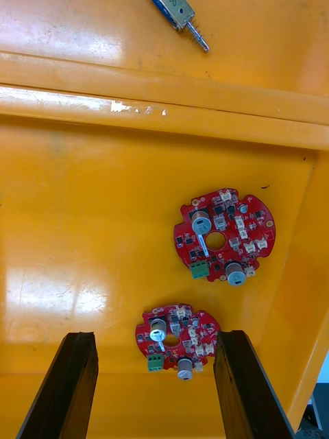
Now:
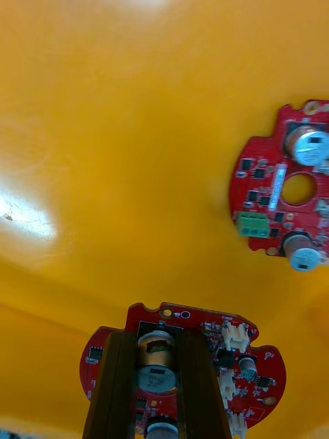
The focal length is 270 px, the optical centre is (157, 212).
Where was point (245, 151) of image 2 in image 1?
[175, 234]
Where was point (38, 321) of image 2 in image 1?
[105, 377]
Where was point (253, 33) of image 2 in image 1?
[148, 184]
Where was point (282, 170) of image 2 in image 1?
[200, 235]
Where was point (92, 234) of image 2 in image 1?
[115, 309]
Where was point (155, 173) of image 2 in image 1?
[134, 263]
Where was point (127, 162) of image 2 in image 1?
[117, 264]
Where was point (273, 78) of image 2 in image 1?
[169, 196]
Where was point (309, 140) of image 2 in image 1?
[197, 223]
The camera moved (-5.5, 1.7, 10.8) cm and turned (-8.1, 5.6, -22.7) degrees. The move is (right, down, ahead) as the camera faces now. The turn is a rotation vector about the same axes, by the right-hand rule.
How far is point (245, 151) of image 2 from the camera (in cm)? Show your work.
Match in image 1: (175, 234)
Lens distortion: small
With the camera's turn undone = (175, 234) rotated by (8.1, -5.6, 22.7) degrees = (147, 197)
Shift in x = 147 - 245 = -98 px
Pixels from centre = 147 - 157 = -10 px
Depth = (focal length · move right - pixels from centre · move ahead) / shift = (270 · (-5.5) - (-10) · 10.8) / (-98) = (-1485 - (-108)) / (-98) = -1377 / (-98) = 14.1 cm
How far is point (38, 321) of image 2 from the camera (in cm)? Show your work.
Match in image 1: (105, 377)
Lens distortion: small
With the camera's turn undone = (105, 377) rotated by (8.1, -5.6, 22.7) degrees = (31, 298)
Shift in y = 298 - 321 = -23 px
Pixels from centre = 298 - 212 = 86 px
Depth = (focal length · move down - pixels from centre · move ahead) / shift = (270 · 1.7 - 86 · 10.8) / (-23) = (459 - 928.8) / (-23) = -469.8 / (-23) = 20.4 cm
